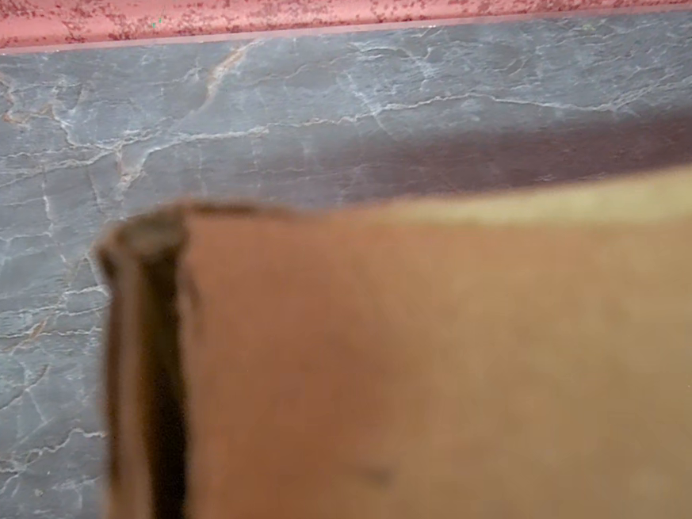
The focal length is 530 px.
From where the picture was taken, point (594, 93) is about 295 mm away.
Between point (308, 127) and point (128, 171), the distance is 88 mm.
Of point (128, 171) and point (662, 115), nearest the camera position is point (128, 171).
